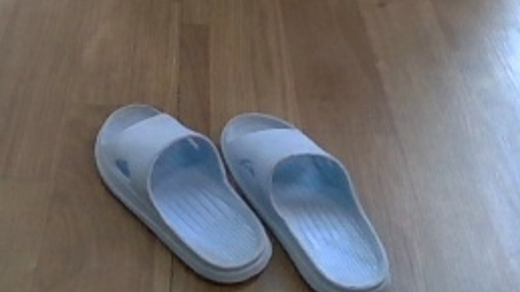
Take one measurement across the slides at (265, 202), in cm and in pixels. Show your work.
Physical span ~ 26.1 cm
Endpoints: (102, 174), (368, 220)
Span in pixels = sqrt((368 - 102)**2 + (220 - 174)**2) = 270 px
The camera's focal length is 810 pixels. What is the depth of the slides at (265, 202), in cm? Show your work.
Distance from the camera = focal length * physical span / span in pixels = 810 * 26.1 / 270 = 78.3 cm
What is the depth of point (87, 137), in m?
0.881
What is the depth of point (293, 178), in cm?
79.2
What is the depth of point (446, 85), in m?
0.970
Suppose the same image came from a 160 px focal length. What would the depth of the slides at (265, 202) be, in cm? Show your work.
Distance from the camera = focal length * physical span / span in pixels = 160 * 26.1 / 270 = 15.5 cm
